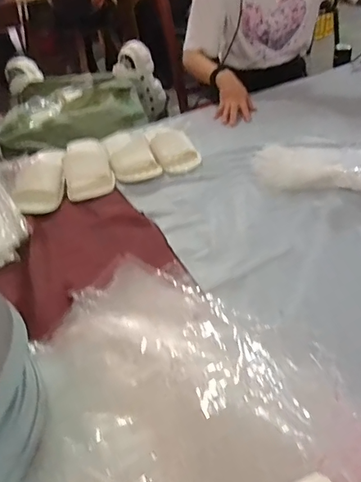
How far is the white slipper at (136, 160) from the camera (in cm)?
96.2
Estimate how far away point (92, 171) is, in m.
0.915
